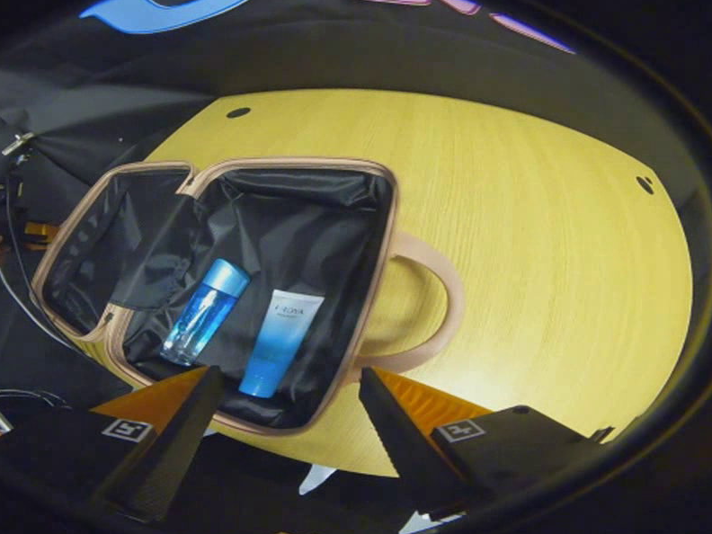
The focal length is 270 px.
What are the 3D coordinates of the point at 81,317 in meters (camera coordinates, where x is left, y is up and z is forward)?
(0.331, -0.067, 0.195)

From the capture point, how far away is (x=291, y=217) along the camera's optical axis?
29.1 cm

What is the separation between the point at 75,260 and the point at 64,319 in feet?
0.329

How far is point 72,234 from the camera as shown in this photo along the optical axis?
21.2 centimetres

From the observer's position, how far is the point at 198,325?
230mm

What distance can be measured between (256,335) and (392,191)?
0.198 meters

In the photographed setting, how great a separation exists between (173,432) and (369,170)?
261 mm

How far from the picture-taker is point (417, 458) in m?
0.066

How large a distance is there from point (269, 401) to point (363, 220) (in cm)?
22.2

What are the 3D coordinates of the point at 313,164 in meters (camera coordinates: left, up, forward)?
(0.037, 0.118, 0.254)

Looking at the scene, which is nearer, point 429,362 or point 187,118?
point 429,362

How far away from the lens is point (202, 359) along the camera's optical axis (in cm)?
22.8

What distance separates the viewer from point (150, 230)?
22.2 centimetres

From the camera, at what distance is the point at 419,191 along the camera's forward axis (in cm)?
33.3

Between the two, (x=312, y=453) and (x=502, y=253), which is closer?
(x=312, y=453)

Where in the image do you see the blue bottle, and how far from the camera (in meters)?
(201, 313), 0.233 meters

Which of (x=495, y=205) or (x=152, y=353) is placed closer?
(x=152, y=353)

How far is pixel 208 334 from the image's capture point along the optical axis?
0.235 m
